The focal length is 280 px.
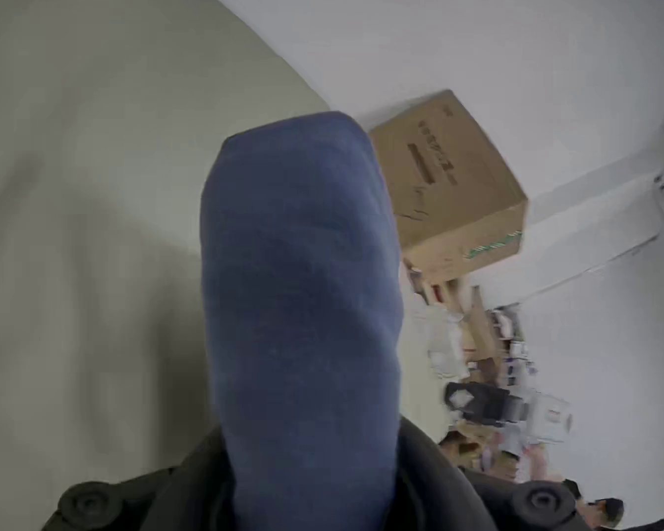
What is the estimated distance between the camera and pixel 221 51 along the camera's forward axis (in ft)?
1.414

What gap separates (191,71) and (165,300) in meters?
0.357

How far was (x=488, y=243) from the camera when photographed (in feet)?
3.309

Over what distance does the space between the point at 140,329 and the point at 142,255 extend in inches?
2.33

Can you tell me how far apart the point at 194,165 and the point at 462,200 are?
0.880 m

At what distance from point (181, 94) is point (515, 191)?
959 millimetres

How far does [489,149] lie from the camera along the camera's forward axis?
0.890 m

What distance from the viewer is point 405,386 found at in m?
0.555

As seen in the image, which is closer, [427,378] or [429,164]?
[427,378]

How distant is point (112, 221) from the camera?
0.170m

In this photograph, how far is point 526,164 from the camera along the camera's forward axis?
1.509m

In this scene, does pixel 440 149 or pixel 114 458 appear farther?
pixel 440 149

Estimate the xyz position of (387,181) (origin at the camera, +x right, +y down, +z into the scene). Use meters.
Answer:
(0.225, -0.339, 1.089)

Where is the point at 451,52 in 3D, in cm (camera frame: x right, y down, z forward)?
(47.8, -83.7, 84.0)

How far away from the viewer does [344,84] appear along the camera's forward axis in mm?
947

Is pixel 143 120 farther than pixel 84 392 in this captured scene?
Yes

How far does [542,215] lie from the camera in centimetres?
186.0

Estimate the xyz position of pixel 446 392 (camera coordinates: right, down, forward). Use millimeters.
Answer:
(152, 163, 325)

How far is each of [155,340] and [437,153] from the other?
3.634 feet

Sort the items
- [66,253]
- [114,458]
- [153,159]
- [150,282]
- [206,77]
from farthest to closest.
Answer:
[206,77]
[153,159]
[150,282]
[66,253]
[114,458]

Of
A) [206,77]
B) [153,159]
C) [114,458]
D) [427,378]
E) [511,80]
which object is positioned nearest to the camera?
[114,458]

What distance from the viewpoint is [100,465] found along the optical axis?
98 millimetres

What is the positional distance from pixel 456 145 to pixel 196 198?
1019 millimetres
